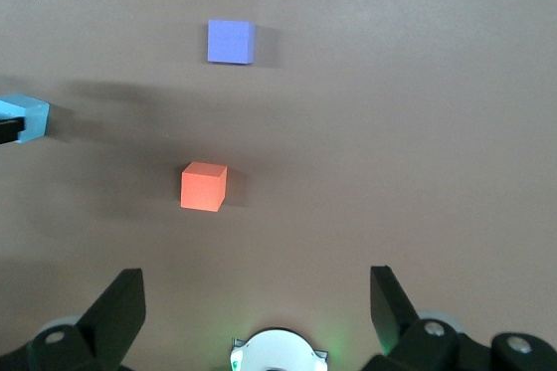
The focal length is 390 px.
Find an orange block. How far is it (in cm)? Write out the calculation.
Pixel: (202, 179)
Opposite edges: (201, 209), (205, 163)
Size in pixels = √((205 - 201)² + (209 - 163)²) = 46 px
Physical size ≈ 8.0 cm
Distance = focal length × physical size / size in pixels = 390 × 8.0 / 46 = 67.8 cm
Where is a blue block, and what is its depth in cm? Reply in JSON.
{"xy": [14, 104], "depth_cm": 62.1}
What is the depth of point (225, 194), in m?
0.686
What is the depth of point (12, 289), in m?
0.778
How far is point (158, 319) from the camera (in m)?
0.763
